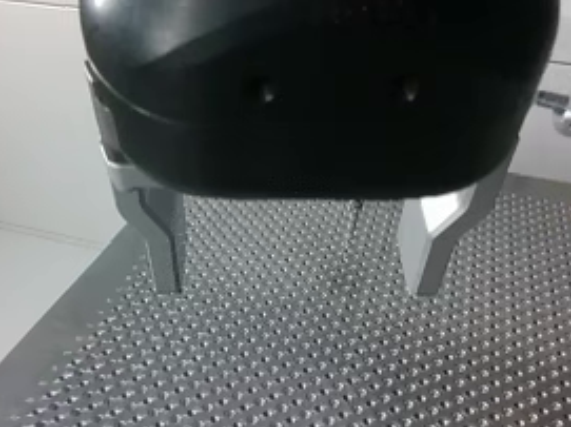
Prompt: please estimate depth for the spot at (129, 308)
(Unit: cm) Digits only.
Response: 63

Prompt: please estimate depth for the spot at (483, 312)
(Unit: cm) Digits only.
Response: 66

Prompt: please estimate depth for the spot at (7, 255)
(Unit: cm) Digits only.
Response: 188

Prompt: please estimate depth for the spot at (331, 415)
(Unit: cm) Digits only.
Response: 53

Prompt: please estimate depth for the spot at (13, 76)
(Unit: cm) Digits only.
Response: 166

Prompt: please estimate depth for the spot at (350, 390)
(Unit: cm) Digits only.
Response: 55

